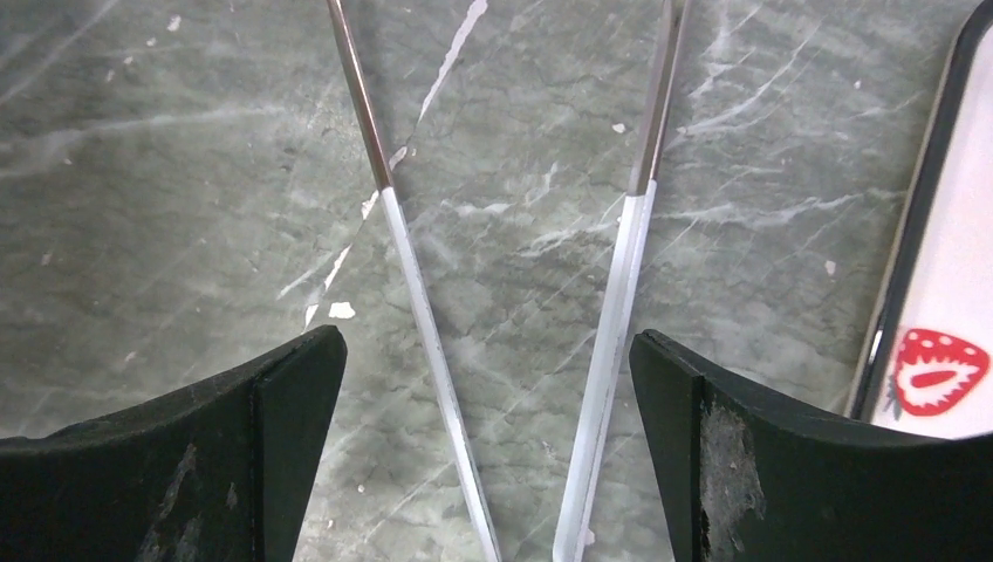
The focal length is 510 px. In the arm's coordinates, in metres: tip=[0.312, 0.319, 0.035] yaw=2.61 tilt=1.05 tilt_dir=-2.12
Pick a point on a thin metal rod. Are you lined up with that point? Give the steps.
Thin metal rod: pixel (466, 471)
Where the gripper would land if lowered straight down: (487, 346)
Offset right in the picture ~ -0.007 m
Offset up in the picture ~ -0.041 m
Picture right, in the arm's axes = (cos(yaw), sin(yaw)) = (cos(2.61), sin(2.61)) = (-0.862, 0.507)
Picture up, in the arm's axes = (-sin(yaw), cos(yaw)) = (-0.507, -0.862)
Move = offset right * picture right + offset up * picture up = -0.007 * (-0.862, 0.507) + (-0.041) * (-0.507, -0.862) = (0.027, 0.032) m
Target = tip + move = (0.312, 0.319) + (0.027, 0.032) = (0.339, 0.351) m
Length of the move = sqrt(0.027**2 + 0.032**2) = 0.042 m
Lined up (within 0.02 m)? 0.042 >= 0.02, so no
